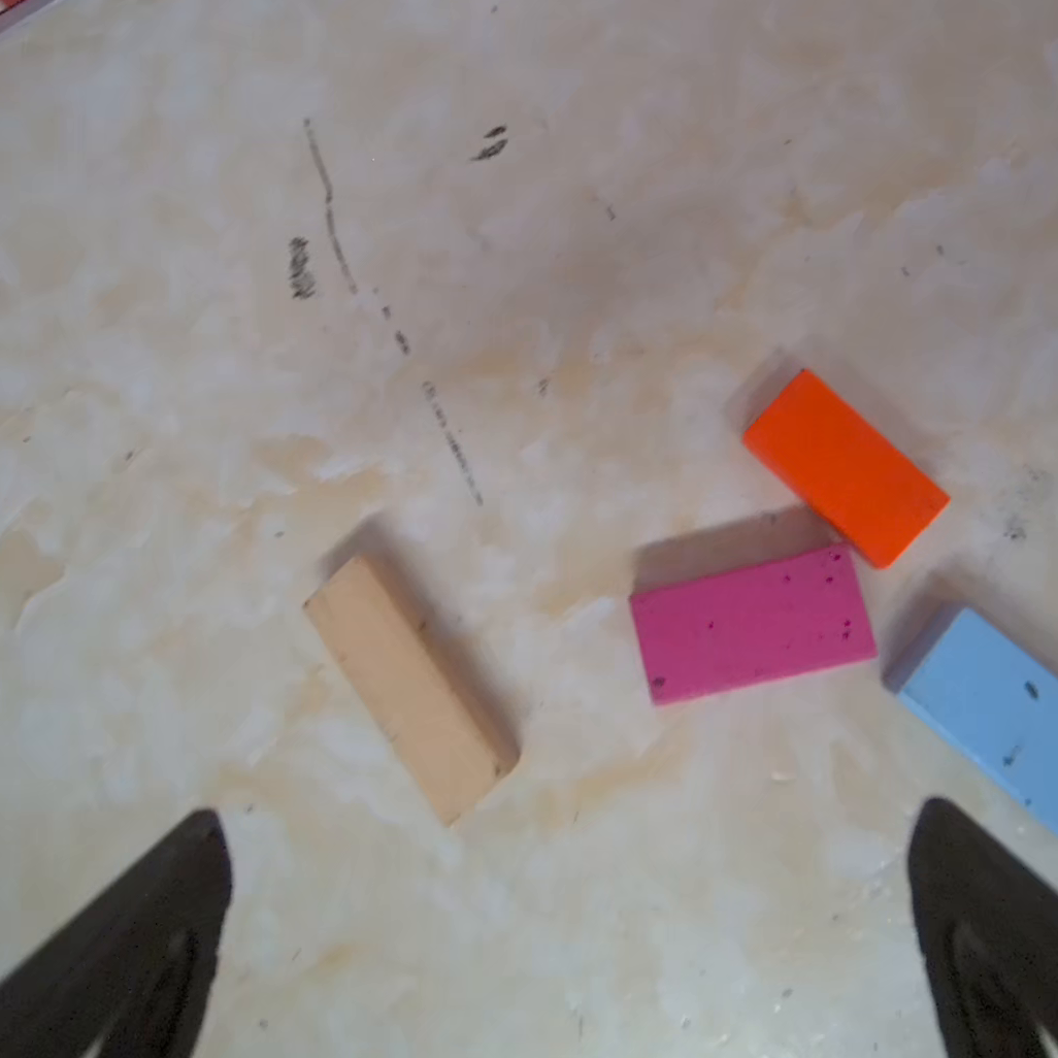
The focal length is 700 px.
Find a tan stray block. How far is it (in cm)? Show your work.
Position in the image: (411, 690)
Edge pixels: (329, 579), (486, 791)
Span in pixels = √((486 − 329)² + (791 − 579)²) = 264 px
Real span ≈ 7.4 cm
Distance = focal length × real span ÷ span in pixels = 700 × 7.4 ÷ 264 = 19.6 cm
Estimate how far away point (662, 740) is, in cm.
20.2
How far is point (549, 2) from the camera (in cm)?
23.9
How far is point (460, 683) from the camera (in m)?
0.208
